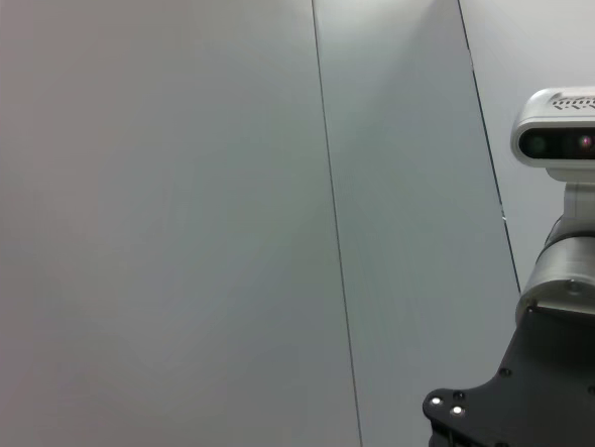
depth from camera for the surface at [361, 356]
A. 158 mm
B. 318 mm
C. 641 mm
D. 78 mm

C

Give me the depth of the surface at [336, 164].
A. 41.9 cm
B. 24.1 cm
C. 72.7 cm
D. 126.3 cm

C

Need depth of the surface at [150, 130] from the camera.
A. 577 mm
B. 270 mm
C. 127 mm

A

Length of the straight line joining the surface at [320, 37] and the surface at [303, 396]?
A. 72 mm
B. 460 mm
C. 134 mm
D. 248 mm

B

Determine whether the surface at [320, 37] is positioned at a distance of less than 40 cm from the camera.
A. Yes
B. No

B

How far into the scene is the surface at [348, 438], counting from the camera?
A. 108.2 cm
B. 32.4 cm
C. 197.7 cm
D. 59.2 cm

D

